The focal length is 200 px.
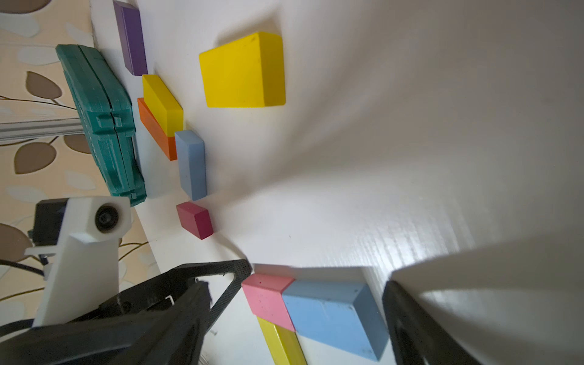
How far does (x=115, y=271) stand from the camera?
0.488ft

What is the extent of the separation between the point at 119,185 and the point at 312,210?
45.8cm

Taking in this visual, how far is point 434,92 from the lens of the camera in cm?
6.4

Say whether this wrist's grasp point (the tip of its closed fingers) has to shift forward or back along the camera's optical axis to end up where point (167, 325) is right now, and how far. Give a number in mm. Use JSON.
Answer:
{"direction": "back", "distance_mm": 26}

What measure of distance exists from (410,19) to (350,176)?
0.054 m

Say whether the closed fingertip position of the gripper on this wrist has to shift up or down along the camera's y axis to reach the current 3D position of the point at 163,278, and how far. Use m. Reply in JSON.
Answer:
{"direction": "down", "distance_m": 0.032}

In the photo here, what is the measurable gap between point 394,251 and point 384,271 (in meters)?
0.012

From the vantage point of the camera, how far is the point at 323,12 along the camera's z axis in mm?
79

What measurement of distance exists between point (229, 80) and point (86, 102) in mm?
337

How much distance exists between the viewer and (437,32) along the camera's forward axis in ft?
0.197

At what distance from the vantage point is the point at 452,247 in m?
0.074

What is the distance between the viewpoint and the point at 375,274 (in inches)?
3.87

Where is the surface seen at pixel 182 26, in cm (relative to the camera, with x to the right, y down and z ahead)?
(-8.0, -10.3, 14.6)

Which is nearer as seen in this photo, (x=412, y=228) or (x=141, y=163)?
(x=412, y=228)

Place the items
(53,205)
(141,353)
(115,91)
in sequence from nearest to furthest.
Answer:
(141,353), (53,205), (115,91)

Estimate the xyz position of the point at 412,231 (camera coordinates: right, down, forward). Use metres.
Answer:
(0.047, 0.019, 0.081)

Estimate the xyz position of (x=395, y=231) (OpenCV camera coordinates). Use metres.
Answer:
(0.043, 0.020, 0.086)

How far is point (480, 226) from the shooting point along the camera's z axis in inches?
2.63

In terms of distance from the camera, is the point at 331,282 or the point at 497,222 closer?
the point at 497,222

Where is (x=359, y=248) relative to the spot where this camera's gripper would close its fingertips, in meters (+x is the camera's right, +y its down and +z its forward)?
(0.032, -0.020, 0.005)

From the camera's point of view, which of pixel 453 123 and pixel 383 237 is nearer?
pixel 453 123

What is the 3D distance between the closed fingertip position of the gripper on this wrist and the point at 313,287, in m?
0.030

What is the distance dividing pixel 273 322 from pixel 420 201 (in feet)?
0.423

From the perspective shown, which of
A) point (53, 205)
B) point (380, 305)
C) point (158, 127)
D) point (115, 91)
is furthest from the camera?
point (115, 91)

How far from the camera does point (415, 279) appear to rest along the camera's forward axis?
8.6 cm

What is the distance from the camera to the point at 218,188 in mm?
177

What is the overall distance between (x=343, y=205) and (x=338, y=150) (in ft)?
0.082
